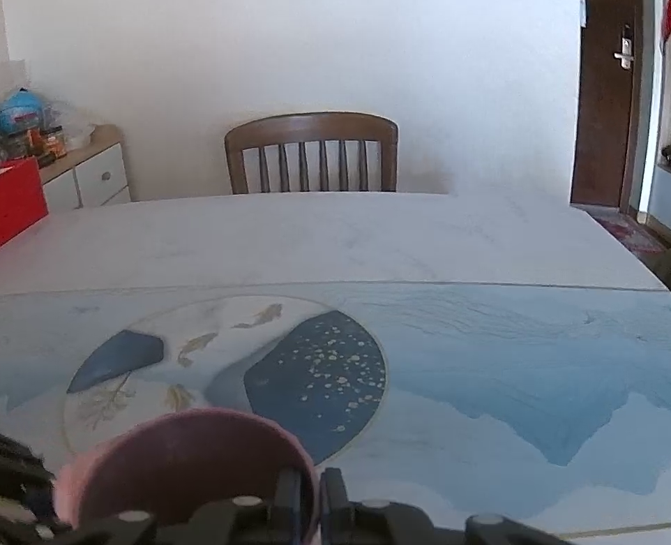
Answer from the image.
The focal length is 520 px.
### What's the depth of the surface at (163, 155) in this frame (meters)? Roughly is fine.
1.4 m

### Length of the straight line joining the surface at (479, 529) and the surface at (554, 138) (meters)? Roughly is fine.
1.5 m

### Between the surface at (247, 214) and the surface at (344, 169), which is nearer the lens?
the surface at (247, 214)

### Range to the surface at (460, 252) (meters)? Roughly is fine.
0.6 m

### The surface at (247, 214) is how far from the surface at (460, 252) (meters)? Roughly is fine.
0.3 m

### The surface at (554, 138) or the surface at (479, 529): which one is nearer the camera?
the surface at (479, 529)

